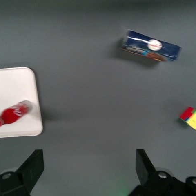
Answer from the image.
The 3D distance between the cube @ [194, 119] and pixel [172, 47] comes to 275 millimeters.
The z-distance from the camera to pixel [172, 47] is 435 millimeters.
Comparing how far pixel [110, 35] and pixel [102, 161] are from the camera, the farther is pixel [102, 161].
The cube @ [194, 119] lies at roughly 549 millimeters from the camera.
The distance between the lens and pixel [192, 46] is 552 millimeters.
